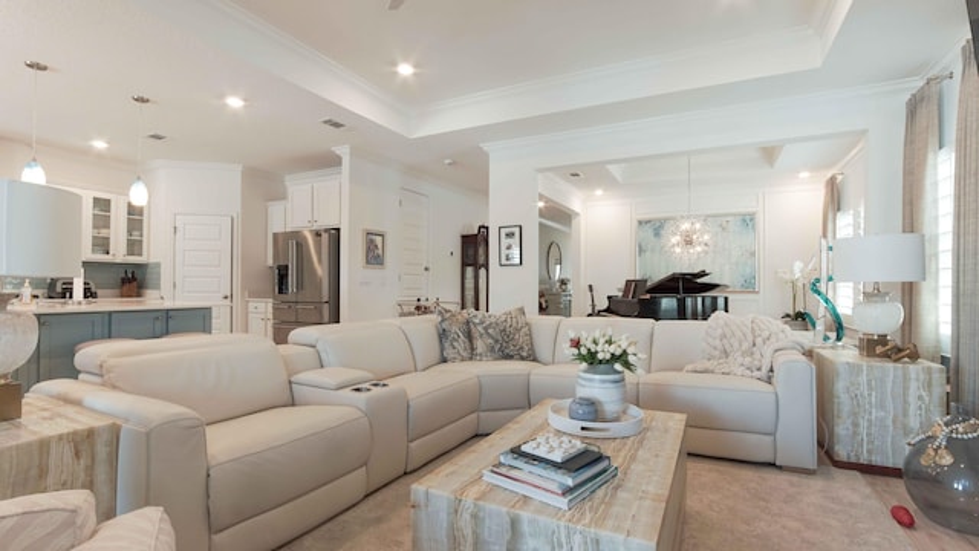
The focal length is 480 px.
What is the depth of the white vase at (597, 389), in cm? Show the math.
Endpoints: (600, 365), (600, 420)
True size ≈ 25.0 cm
Size in pixels = 420 − 365 = 55 px
Distance = focal length × true size ÷ size in pixels = 480 × 25.0 ÷ 55 = 218.2 cm
